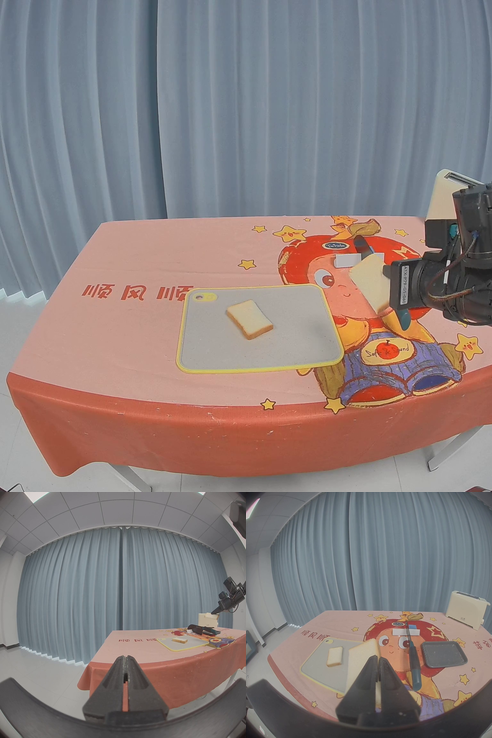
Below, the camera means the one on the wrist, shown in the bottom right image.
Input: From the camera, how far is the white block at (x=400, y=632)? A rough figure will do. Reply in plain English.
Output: 328 mm, roughly.
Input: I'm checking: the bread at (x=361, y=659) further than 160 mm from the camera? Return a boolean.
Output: False
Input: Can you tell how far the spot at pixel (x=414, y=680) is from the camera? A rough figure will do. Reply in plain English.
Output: Somewhere near 130 mm.
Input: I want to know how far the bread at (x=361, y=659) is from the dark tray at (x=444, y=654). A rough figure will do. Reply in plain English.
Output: roughly 283 mm
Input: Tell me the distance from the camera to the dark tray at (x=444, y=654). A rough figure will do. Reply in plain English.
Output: The depth is 192 mm.
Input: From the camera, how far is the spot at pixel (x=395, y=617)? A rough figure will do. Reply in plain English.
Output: Its depth is about 476 mm.
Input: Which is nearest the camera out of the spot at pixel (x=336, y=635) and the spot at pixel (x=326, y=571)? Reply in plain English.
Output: the spot at pixel (x=336, y=635)
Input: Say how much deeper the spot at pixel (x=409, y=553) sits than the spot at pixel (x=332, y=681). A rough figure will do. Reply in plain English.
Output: 520 mm farther.
